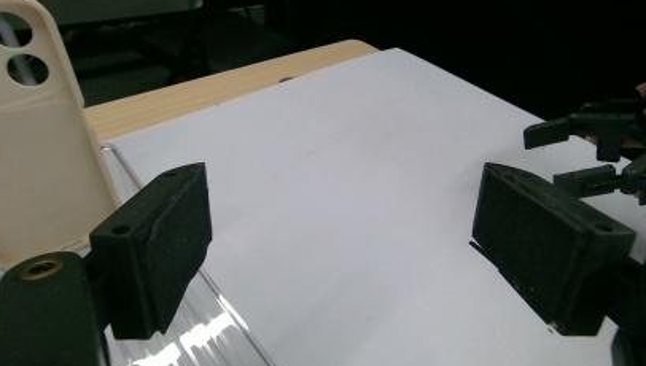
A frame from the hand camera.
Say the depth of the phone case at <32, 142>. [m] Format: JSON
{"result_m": 0.208}
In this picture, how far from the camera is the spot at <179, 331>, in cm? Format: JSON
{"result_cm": 22.9}
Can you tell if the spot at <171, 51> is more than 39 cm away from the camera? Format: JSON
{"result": true}
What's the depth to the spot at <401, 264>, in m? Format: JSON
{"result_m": 0.299}
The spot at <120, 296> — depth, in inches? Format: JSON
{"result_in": 2.7}
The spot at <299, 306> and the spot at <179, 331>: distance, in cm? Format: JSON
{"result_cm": 8.4}
